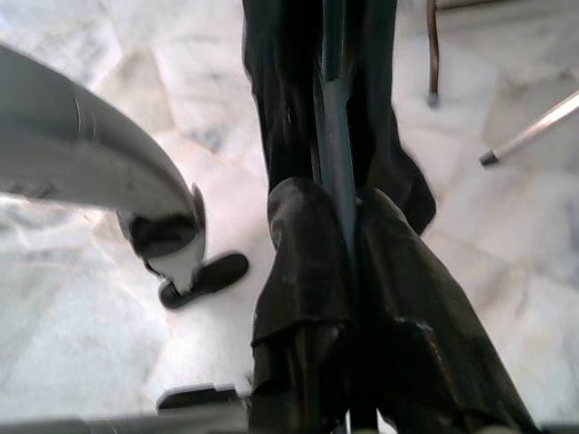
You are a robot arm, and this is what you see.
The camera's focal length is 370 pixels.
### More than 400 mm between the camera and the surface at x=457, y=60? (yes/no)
yes

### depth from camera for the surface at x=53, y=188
253 mm

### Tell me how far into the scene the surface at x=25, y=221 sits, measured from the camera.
877 mm

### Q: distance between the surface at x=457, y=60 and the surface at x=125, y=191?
1068 mm

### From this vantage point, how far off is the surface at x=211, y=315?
736 mm

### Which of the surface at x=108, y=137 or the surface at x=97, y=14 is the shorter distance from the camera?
the surface at x=108, y=137

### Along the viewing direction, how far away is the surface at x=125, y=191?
300 mm

